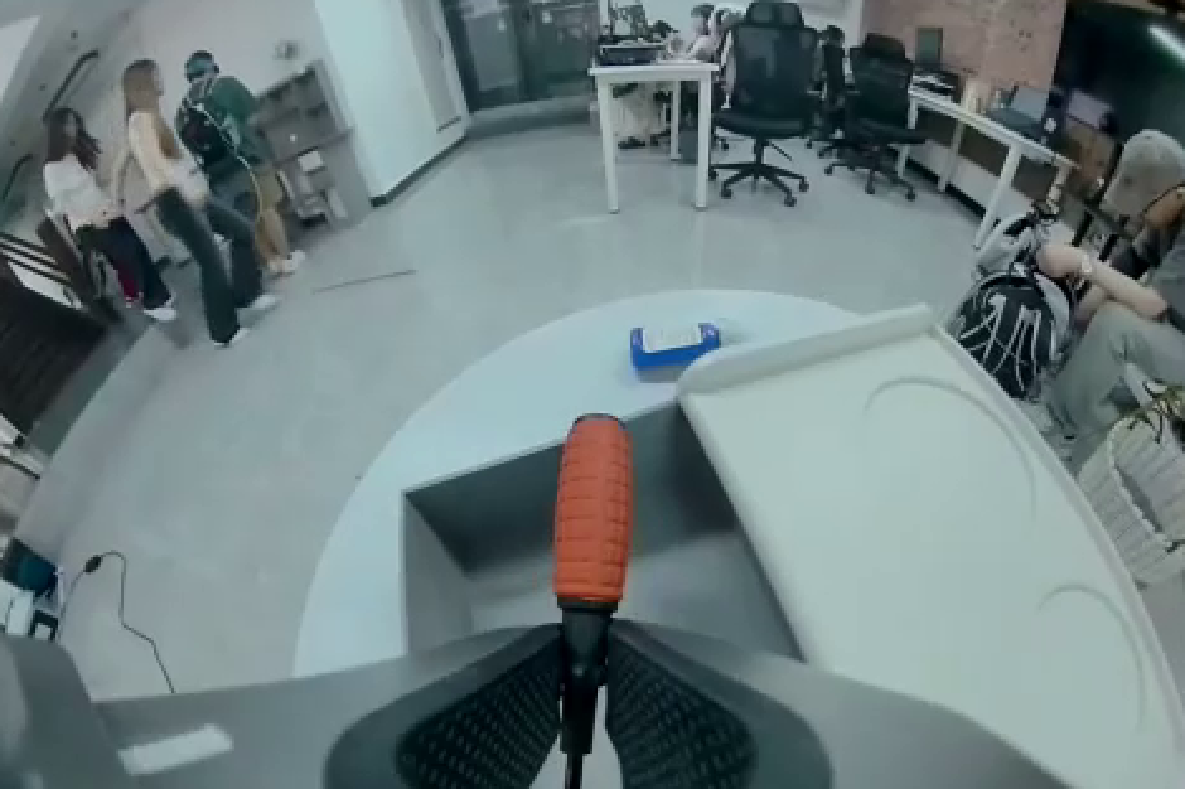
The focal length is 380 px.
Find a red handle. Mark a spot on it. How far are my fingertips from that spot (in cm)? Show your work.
Where the fingertips would meet: pixel (566, 620), depth ≈ 10.7 cm
Red handle: pixel (593, 472), depth ≈ 12.2 cm
Ahead = object depth - fingertip depth = 12.2 - 10.7 = 1.5 cm
Right of the fingertips ≈ 0.8 cm
Down from the fingertips ≈ -4.3 cm
Distance = √(ahead² + right² + down²) = √(1.5² + 0.8² + (-4.3)²) = 4.6 cm
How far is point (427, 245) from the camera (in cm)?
198.1
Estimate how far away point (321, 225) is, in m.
2.71
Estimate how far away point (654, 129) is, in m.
2.71
